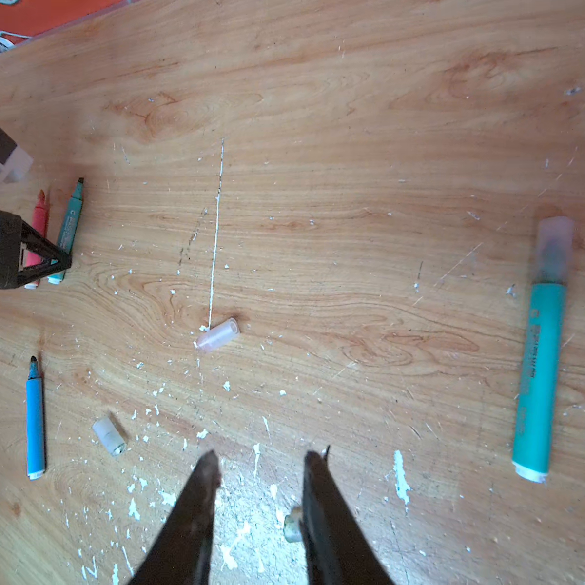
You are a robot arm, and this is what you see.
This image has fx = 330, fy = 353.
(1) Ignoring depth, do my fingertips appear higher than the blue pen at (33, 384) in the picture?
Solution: no
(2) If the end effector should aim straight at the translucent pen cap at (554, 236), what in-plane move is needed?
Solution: right 17 cm and up 3 cm
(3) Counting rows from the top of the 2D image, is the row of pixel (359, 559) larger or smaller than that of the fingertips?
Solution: larger
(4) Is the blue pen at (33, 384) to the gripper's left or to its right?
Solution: left
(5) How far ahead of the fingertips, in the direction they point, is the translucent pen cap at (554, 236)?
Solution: 11 cm
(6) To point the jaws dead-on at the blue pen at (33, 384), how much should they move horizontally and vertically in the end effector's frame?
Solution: left 25 cm and down 18 cm
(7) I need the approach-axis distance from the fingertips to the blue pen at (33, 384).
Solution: 23 cm
